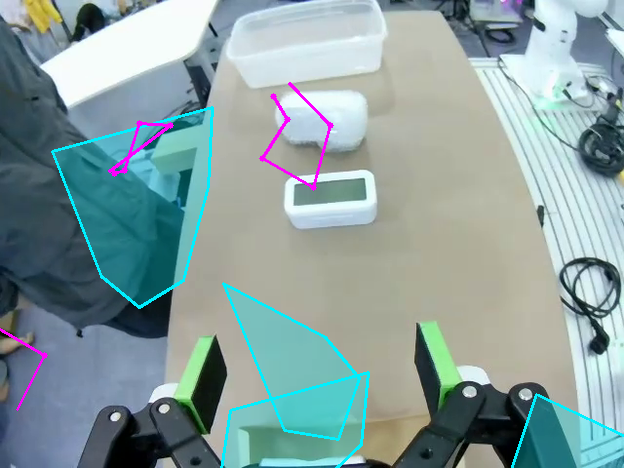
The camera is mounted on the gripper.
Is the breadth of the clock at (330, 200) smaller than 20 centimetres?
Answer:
Yes.
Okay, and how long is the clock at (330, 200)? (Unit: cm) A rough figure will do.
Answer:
About 13 centimetres.
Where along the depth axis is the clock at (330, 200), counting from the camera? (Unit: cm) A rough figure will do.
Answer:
About 51 centimetres.
